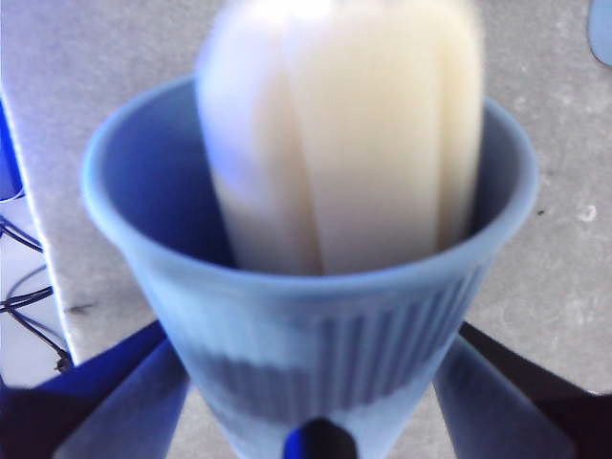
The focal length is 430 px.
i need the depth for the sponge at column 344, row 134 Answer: ~0.100 meters
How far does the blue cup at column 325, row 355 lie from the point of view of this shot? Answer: ~0.066 meters
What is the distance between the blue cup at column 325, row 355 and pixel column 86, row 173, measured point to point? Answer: ~0.048 meters
